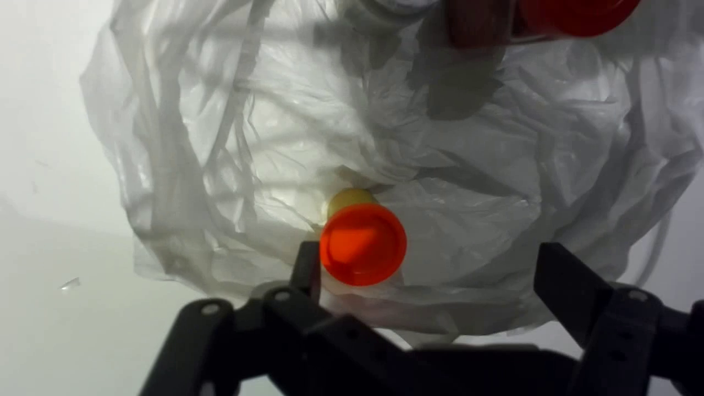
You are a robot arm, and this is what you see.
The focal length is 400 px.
Taking depth into account, pixel (432, 201) and pixel (20, 160) are 26.1 cm apart.
Of the two, pixel (144, 142) and pixel (432, 201), the one nearest the camera is pixel (144, 142).
The depth of pixel (109, 242) is 27.3 cm.
Pixel (320, 175) has a depth from the camera of 26.3 cm.
